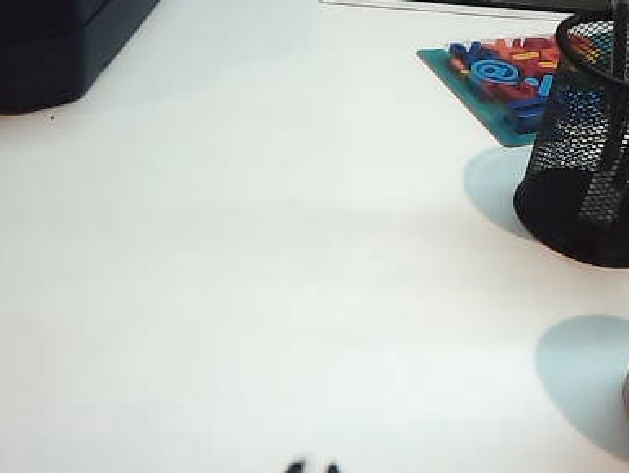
By my estimate, point (315, 273) is 0.340 m from the camera.
Point (382, 168) has a depth from the camera of 0.408 m.
The range from the camera to point (282, 317) is 0.318 m.
